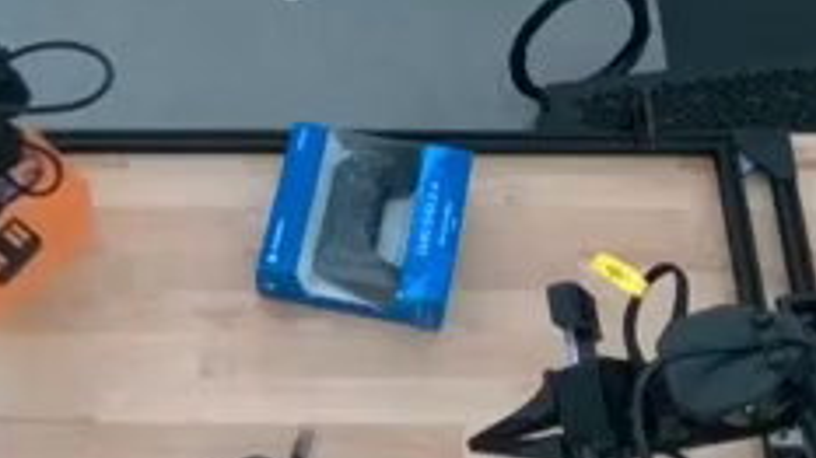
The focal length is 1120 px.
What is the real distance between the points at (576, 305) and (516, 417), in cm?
8.3
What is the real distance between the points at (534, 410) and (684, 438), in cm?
9.5
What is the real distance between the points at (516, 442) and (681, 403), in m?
0.109
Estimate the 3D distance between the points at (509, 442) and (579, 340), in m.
0.081
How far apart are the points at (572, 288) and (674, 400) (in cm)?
9.6
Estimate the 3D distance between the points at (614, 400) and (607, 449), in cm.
2.9
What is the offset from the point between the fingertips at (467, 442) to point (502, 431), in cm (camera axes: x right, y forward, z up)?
2.1, -1.7, 0.9
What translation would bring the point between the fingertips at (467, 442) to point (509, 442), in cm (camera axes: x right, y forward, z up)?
2.4, -2.3, 0.3
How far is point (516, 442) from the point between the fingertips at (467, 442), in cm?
3.9
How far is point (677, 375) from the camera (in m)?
0.680
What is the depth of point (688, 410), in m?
0.671
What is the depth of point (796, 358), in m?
0.603
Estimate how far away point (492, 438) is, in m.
0.740
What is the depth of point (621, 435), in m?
0.638
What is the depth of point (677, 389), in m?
0.675
